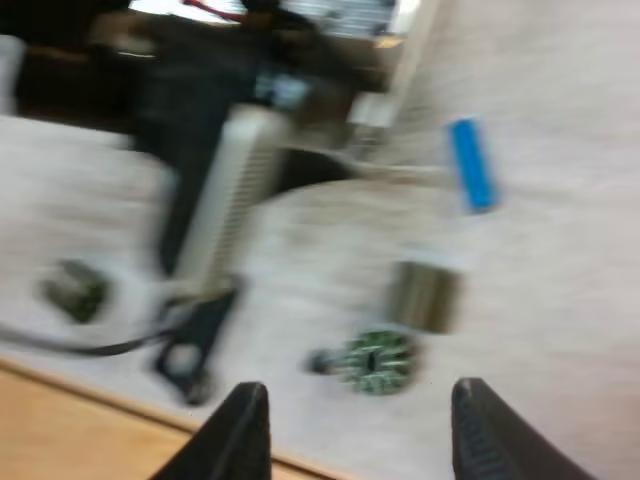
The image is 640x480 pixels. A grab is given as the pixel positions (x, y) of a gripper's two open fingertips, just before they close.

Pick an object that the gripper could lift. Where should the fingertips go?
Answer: [[394, 422], [398, 310]]

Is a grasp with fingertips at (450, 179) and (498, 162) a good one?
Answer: Yes

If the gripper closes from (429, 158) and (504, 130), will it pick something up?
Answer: Yes

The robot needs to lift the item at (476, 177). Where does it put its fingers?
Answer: [[443, 182], [504, 154]]

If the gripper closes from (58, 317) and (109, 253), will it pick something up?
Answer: Yes

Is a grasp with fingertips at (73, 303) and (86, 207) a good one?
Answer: No

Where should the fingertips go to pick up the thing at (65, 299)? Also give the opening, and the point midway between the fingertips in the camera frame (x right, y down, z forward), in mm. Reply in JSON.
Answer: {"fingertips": [[71, 323], [110, 261]], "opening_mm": 58, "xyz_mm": [-191, 34, 495]}

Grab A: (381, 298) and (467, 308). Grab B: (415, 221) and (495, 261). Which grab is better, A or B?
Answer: A

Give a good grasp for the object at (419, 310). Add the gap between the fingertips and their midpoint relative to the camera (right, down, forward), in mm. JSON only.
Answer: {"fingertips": [[386, 291], [464, 309]], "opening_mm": 53, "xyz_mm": [64, 33, 400]}

